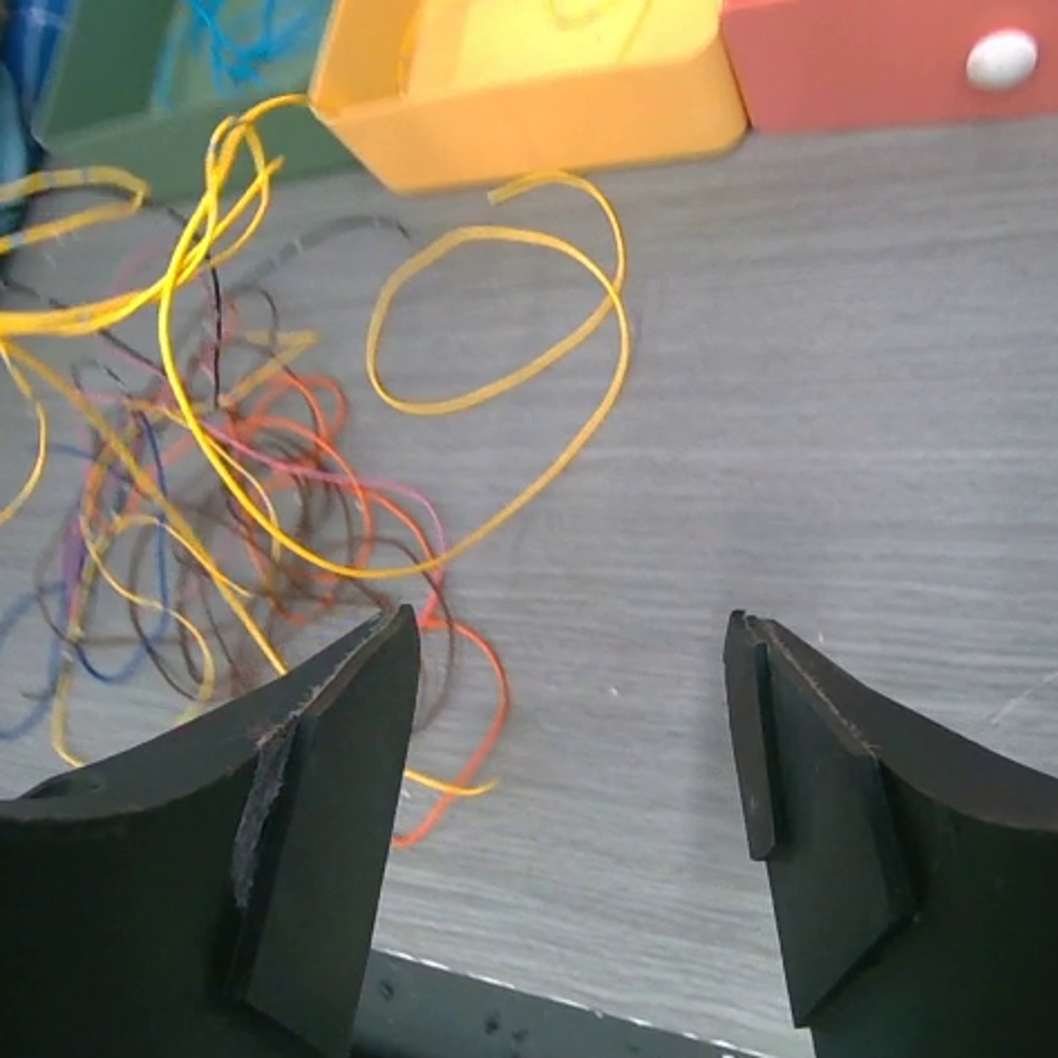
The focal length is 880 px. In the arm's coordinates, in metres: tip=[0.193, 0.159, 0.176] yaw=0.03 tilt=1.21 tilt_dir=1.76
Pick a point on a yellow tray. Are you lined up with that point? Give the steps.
Yellow tray: at (439, 61)
Going straight down, the gripper lands at: (771, 724)
Gap right in the picture ≈ -0.145 m
Gap up in the picture ≈ 0.327 m
Picture right, in the arm's axes = (cos(yaw), sin(yaw)) = (cos(0.03), sin(0.03)) = (1.000, 0.030)
Picture up, in the arm's axes = (-sin(yaw), cos(yaw)) = (-0.030, 1.000)
Move = gap right · picture right + gap up · picture up = -0.145 · (1.000, 0.030) + 0.327 · (-0.030, 1.000) = (-0.155, 0.323) m
Target = tip + move = (0.193, 0.159) + (-0.155, 0.323) = (0.038, 0.482) m
Distance to move = √((-0.155)² + 0.323²) = 0.358 m
Lined up (within 0.02 m)? 0.358 ≥ 0.02, so no
